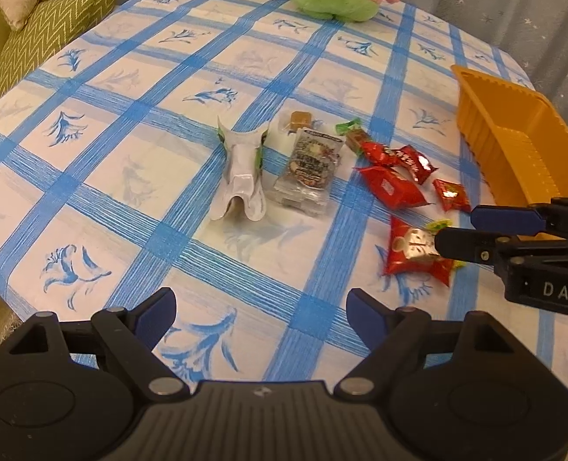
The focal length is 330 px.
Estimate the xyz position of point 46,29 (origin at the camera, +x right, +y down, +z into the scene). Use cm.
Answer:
(-66.9, -57.0, 60.8)

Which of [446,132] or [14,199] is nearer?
[14,199]

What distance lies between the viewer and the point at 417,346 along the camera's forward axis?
0.258ft

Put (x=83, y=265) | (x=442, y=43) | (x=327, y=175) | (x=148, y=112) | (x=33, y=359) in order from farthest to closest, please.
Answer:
(x=442, y=43), (x=148, y=112), (x=327, y=175), (x=83, y=265), (x=33, y=359)

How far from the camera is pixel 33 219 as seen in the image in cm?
22.1

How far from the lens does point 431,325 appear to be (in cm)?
8.9

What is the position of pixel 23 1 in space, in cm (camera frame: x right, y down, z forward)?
(-78.9, -69.8, 56.3)

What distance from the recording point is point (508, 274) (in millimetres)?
127

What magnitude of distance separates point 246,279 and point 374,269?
0.099m

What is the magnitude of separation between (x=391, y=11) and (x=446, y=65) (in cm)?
22.0

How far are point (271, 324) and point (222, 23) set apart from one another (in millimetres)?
433

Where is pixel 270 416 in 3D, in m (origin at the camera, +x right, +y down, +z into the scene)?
(-0.002, 0.035, 0.054)

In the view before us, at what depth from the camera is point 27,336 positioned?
0.069 metres

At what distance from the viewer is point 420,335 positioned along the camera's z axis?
0.083 metres

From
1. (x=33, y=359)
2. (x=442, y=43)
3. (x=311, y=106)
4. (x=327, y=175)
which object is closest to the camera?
(x=33, y=359)

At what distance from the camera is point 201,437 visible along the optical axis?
0.154ft

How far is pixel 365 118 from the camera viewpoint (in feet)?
1.119

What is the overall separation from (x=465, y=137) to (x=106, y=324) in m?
0.408

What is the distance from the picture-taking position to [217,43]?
38.4 centimetres

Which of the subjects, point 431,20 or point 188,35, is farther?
point 431,20

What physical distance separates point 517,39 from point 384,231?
786 millimetres

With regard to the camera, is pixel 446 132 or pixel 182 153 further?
pixel 446 132

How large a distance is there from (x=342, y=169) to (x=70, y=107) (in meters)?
0.305
